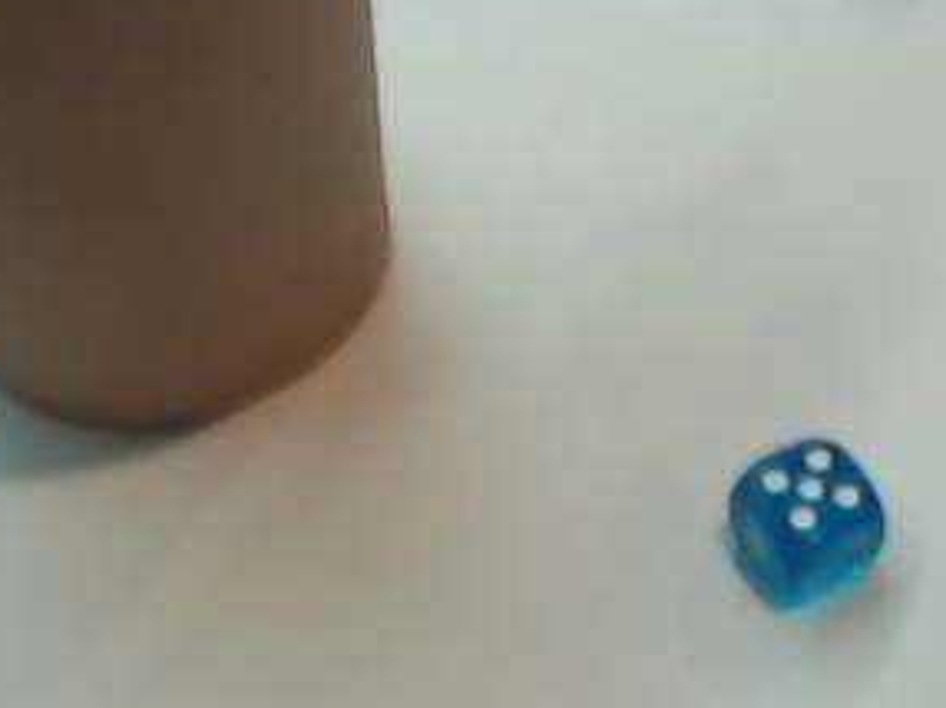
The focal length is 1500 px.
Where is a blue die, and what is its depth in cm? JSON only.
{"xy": [802, 517], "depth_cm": 14.0}
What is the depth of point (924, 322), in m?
0.167
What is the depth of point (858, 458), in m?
0.158
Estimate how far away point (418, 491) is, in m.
0.160
